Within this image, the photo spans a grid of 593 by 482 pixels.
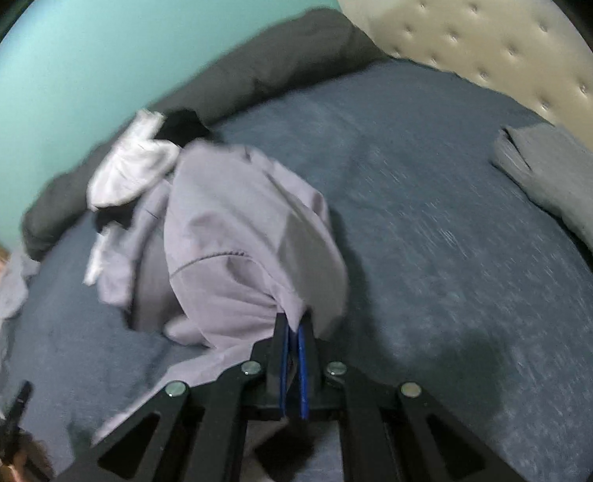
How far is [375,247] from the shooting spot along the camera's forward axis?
24.6cm

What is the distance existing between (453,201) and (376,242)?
11.8 cm

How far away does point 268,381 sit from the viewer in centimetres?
7.2

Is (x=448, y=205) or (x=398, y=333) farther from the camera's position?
(x=448, y=205)

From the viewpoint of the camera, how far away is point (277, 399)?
2.57 inches

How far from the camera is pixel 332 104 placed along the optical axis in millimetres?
536

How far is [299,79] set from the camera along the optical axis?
2.129 ft

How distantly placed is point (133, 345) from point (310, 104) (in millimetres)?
665

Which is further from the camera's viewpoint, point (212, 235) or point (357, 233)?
point (357, 233)

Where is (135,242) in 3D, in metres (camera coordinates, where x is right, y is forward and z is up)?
(-0.184, 0.233, 0.002)

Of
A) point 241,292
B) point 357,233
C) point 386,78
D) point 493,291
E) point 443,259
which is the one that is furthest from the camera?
point 386,78

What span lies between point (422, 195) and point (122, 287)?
14.07 inches

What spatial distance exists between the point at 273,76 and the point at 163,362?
2.550ft

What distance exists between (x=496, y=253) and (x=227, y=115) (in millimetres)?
789

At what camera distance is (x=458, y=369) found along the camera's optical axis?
14.1 cm

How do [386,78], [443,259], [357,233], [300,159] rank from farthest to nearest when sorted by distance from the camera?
[386,78] → [300,159] → [357,233] → [443,259]

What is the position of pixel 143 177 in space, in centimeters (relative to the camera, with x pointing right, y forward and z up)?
(-36.4, 48.1, 16.1)

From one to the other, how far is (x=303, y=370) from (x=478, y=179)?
1.075 feet

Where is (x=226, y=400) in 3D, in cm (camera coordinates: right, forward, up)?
(-2.1, 5.9, -4.7)

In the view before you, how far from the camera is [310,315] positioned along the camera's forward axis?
0.115 metres

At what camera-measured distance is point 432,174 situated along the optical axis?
11.27 inches

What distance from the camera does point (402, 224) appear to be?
25.2cm
